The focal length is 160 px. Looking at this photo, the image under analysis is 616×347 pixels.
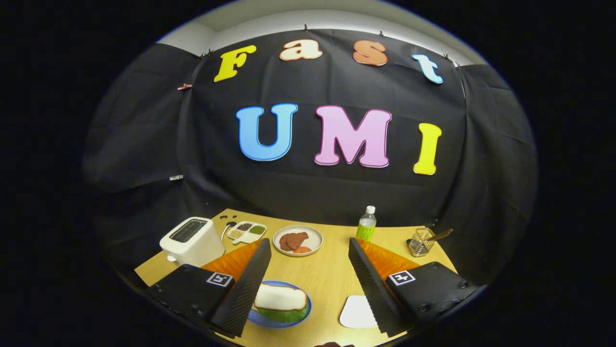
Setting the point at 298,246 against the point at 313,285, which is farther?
the point at 298,246

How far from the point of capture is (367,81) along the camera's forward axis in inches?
23.37

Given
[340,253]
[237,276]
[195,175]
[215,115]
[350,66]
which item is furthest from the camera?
[195,175]

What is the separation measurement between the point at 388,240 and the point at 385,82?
2.832ft

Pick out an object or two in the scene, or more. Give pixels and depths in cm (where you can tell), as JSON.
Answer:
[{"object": "wire holder", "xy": [421, 241]}, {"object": "white tray", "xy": [357, 312]}, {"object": "bottle", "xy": [366, 223], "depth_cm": 49.4}, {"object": "leafy greens", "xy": [284, 316]}, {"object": "white toaster", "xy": [192, 241], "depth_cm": 30.8}, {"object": "wooden table", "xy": [327, 279], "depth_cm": 39.9}]

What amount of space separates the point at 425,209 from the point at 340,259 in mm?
615

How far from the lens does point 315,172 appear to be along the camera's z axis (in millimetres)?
738

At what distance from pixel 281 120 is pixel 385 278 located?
75.5 cm

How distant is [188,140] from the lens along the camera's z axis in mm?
757

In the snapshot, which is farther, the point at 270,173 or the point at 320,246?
the point at 270,173

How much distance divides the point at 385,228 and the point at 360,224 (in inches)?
10.46

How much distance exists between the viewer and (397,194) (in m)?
0.721

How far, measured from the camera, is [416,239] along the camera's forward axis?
0.496 m

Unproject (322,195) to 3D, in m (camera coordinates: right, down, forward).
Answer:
(0.047, 0.089, 0.765)

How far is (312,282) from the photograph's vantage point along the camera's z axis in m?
0.388

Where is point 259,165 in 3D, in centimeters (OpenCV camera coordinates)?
(-27.3, -8.7, 76.7)

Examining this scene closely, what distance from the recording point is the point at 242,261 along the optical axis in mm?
98

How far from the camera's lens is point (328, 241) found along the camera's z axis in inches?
23.94
